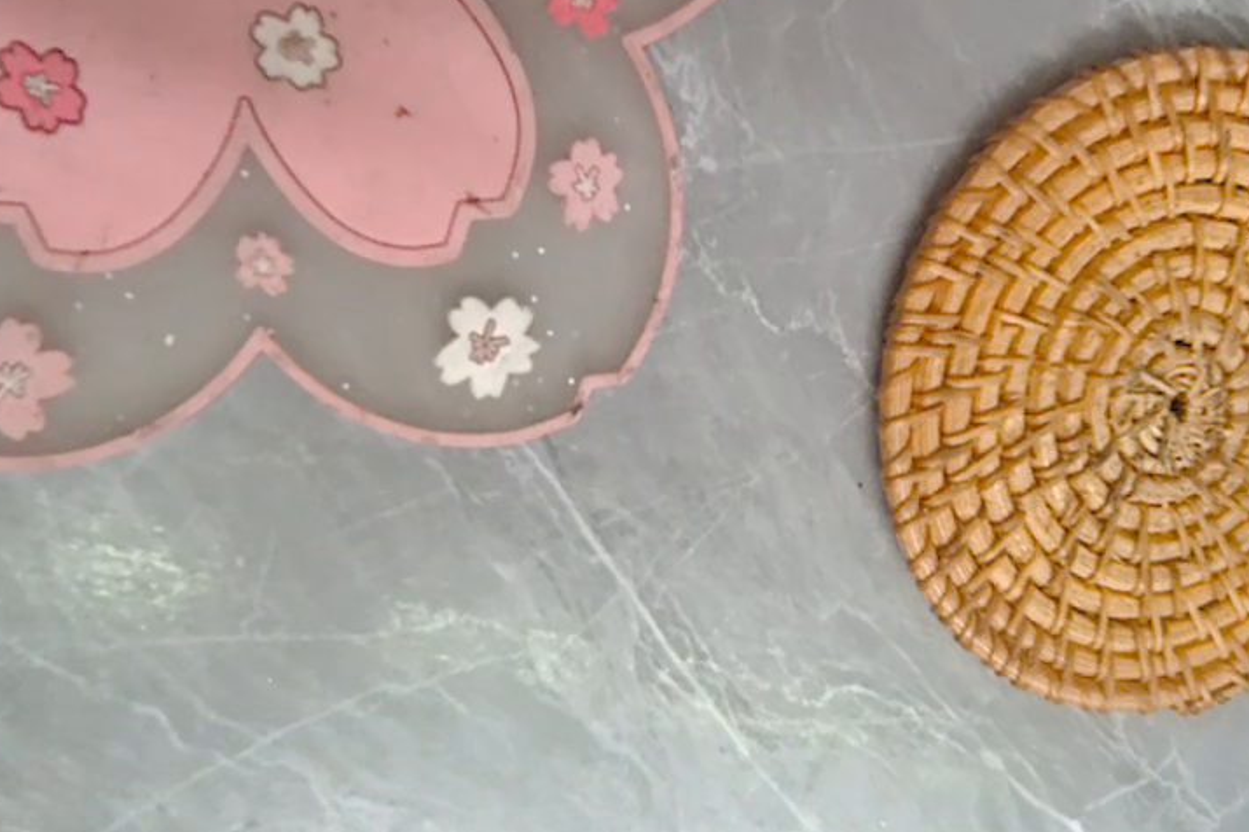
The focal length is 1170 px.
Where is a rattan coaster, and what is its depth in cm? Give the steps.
Pixel: (1169, 341)
Edges: (1133, 710), (1199, 49)
Size in pixels = √((1199 − 1133)² + (710 − 49)²) = 664 px
True size ≈ 10.5 cm
Distance from the camera = focal length × true size / size in pixels = 1170 × 10.5 / 664 = 18.5 cm
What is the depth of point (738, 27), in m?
0.173
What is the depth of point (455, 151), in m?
0.165
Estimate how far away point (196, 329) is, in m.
0.161
